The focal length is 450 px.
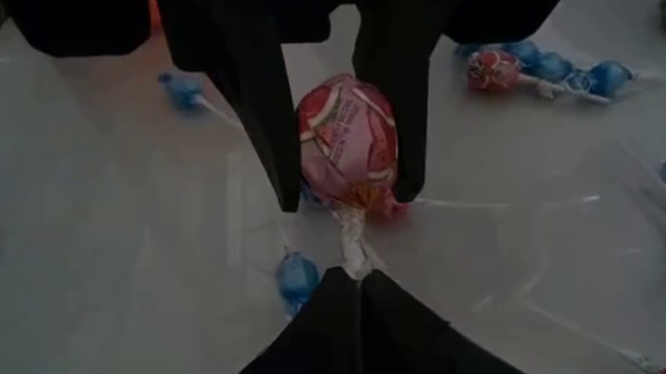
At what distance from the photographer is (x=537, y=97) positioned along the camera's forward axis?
29.6cm

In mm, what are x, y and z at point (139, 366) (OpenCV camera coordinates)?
(-86, 80, 189)

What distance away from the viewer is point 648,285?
0.203 meters

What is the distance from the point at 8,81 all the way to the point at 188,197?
21.9 centimetres

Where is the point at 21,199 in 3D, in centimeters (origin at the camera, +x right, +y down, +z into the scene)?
(-19.0, 0.7, 26.1)

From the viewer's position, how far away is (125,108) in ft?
1.030

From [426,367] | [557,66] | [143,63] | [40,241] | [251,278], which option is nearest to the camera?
[426,367]

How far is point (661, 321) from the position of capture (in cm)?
19.2

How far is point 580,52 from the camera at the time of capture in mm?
327

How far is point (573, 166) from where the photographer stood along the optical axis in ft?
0.835

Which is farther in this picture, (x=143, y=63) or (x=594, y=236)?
(x=143, y=63)

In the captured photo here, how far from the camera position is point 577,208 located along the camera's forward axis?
235 mm

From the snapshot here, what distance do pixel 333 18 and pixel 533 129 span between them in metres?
0.191

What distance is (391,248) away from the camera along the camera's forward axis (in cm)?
22.4

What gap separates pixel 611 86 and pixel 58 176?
13.77 inches

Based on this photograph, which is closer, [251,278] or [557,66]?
[251,278]

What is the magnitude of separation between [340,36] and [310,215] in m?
0.182

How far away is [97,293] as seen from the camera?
0.214 metres

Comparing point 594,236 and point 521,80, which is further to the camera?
point 521,80

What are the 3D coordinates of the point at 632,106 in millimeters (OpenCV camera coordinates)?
(186, -50, 285)

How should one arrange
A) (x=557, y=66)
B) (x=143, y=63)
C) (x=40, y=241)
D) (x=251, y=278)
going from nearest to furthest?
(x=251, y=278)
(x=40, y=241)
(x=557, y=66)
(x=143, y=63)

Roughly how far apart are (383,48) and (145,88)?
261 mm

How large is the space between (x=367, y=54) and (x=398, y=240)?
0.376ft
